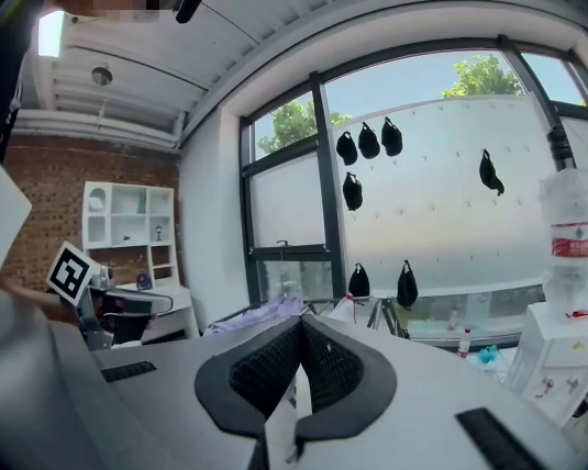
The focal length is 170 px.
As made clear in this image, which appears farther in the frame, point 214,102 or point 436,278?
point 214,102

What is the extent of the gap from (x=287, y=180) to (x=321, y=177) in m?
0.354

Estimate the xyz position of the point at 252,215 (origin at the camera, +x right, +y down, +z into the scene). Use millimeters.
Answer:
(-409, -189, 1601)

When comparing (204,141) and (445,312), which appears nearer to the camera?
(445,312)

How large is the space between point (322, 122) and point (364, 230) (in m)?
0.839

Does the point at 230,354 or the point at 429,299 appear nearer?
the point at 230,354

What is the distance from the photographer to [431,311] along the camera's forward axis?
2.635ft

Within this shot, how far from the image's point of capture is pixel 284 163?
1.367m

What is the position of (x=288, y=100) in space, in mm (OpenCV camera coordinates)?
(-66, -1273, 1320)

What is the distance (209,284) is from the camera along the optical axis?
158.7cm

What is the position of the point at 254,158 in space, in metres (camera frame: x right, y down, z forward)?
(-0.418, -0.796, 1.628)

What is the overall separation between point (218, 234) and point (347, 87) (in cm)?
166.1

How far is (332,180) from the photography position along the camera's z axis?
105.8 cm

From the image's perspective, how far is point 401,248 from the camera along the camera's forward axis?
91.2 centimetres

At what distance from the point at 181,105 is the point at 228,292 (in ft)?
7.293

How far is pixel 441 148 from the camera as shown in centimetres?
72.5

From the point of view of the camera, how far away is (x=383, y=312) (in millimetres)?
621

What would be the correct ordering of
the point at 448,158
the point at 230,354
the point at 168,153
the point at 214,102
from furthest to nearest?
the point at 168,153 → the point at 214,102 → the point at 448,158 → the point at 230,354

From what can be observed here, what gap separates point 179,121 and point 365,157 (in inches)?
87.36

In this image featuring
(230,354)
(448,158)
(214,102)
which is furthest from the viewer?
(214,102)

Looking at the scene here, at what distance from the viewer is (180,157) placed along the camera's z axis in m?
2.046

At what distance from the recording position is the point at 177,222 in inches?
79.19

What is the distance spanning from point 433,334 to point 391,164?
1161 millimetres
